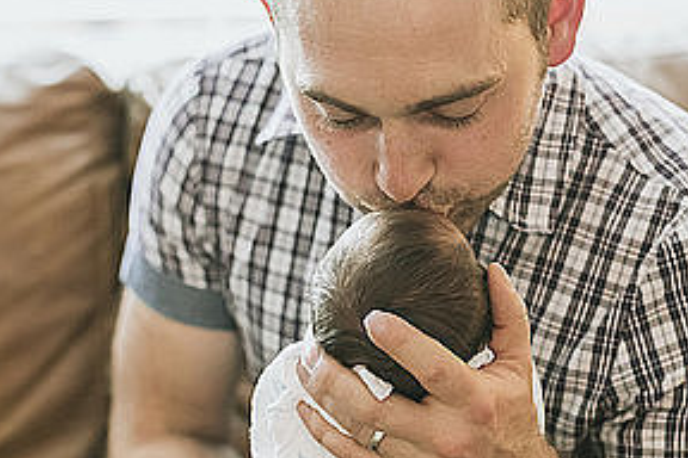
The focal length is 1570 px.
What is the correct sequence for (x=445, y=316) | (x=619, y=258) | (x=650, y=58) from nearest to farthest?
(x=445, y=316) → (x=619, y=258) → (x=650, y=58)

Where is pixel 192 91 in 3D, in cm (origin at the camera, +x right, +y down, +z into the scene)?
(-15, -14, 156)

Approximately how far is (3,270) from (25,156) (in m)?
0.14

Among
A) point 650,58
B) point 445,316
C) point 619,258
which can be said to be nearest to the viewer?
point 445,316

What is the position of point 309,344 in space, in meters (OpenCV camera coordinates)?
(-0.03, 0.09, 1.21)

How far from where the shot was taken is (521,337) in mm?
1177

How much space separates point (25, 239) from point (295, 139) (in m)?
0.42

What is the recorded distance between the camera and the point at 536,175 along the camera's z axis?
54.7 inches

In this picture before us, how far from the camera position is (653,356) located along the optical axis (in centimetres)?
134

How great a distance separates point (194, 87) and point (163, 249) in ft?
0.53

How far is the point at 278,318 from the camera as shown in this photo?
1511 mm

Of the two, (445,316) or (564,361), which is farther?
(564,361)

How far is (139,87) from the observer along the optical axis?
187 cm

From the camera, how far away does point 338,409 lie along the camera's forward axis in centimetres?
117

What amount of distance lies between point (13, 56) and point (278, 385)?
2.50 ft

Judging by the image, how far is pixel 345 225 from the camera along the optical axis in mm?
1482

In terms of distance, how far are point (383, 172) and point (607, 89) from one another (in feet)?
1.07

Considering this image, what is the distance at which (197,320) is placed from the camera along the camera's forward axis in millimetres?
1565

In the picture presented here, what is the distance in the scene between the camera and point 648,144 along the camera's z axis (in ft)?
4.56

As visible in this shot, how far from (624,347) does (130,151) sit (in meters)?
0.73

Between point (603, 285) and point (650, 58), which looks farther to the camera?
point (650, 58)

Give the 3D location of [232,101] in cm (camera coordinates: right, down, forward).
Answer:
(-11, -13, 155)

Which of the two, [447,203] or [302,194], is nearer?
[447,203]
